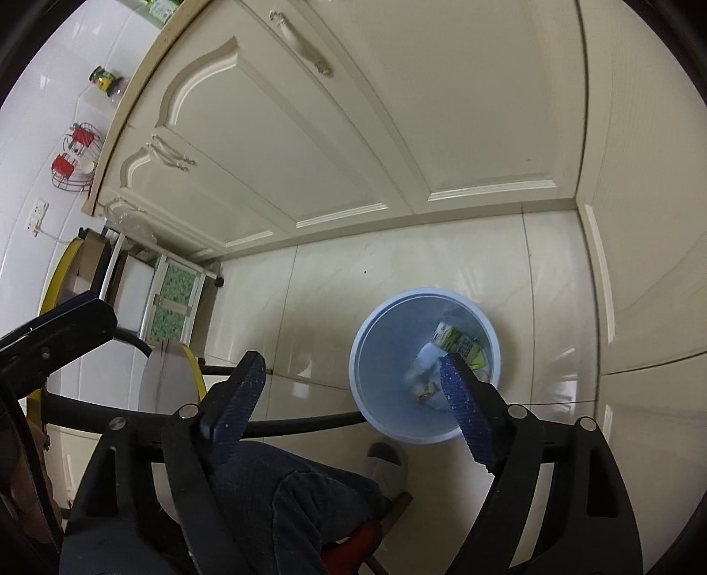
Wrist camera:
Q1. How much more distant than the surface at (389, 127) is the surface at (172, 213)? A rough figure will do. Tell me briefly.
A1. Around 393 millimetres, I think.

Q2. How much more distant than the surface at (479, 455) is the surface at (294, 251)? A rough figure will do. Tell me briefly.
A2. Around 981 millimetres, I think.

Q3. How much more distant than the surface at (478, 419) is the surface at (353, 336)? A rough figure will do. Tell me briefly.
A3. Around 725 millimetres, I think.

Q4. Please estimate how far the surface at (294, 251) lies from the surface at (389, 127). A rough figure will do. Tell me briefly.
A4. Around 698 millimetres.

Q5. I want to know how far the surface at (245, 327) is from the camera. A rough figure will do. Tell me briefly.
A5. That's 1076 millimetres.

